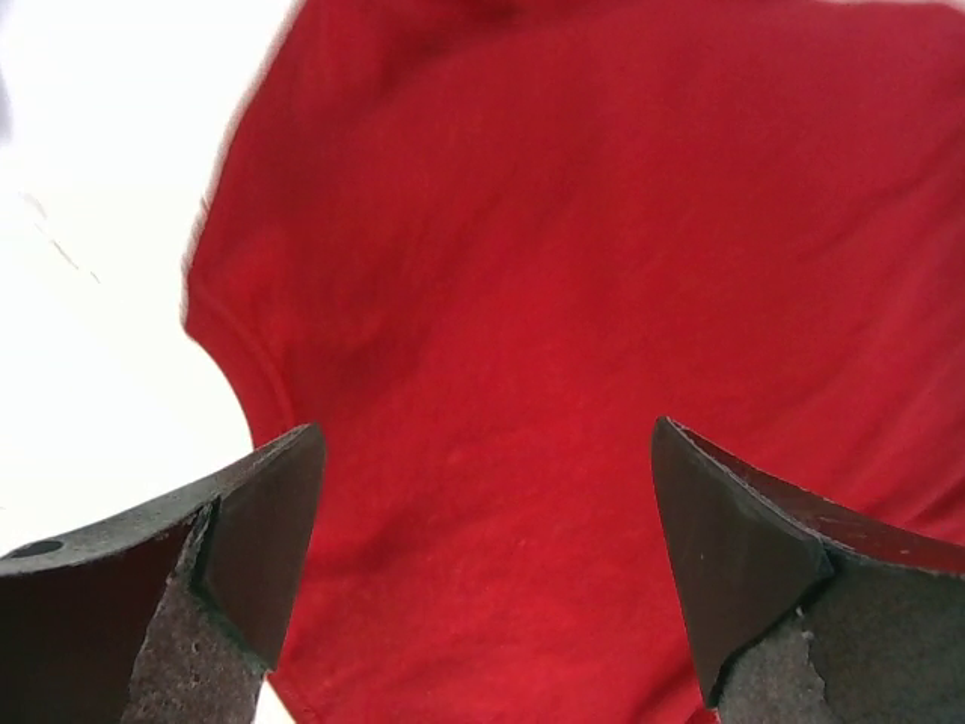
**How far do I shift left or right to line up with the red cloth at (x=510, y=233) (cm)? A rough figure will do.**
right by 1

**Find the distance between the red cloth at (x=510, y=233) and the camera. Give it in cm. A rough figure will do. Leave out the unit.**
30

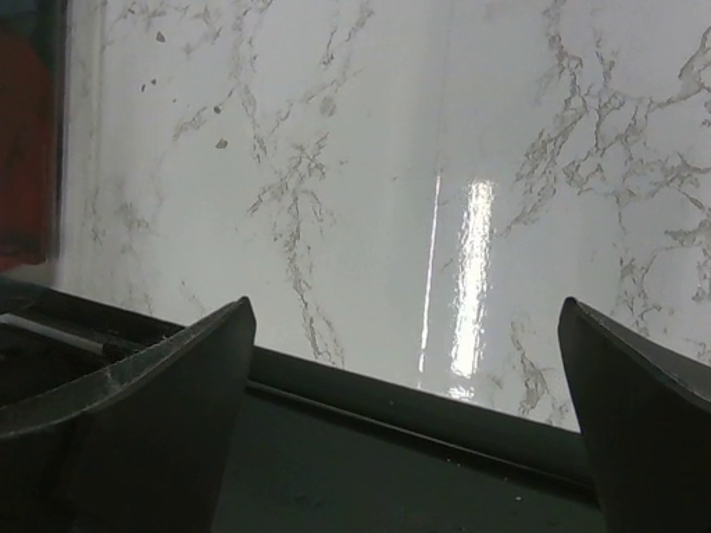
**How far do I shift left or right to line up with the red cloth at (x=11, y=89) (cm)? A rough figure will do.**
left by 30

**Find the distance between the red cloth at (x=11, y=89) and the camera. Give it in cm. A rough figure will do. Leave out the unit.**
41

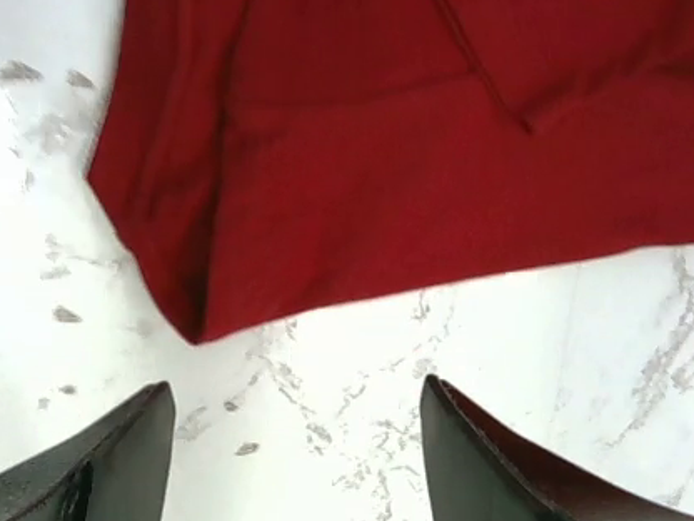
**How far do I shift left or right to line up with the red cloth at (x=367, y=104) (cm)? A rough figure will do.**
right by 3

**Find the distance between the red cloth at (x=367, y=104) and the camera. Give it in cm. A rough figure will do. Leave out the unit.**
25

